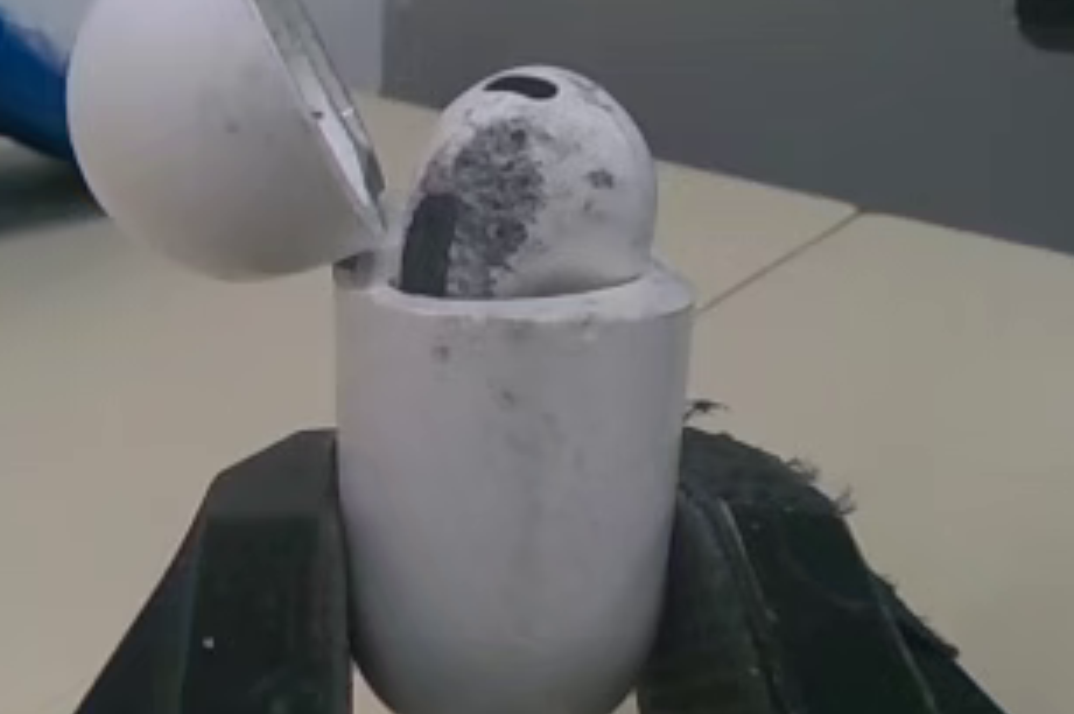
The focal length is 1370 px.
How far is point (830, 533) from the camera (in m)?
0.076
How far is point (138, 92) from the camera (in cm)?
7.3
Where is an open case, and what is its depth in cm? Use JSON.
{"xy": [509, 477], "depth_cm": 7.4}
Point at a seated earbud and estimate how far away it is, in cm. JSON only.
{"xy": [523, 183], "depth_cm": 7.3}
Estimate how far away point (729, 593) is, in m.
0.071
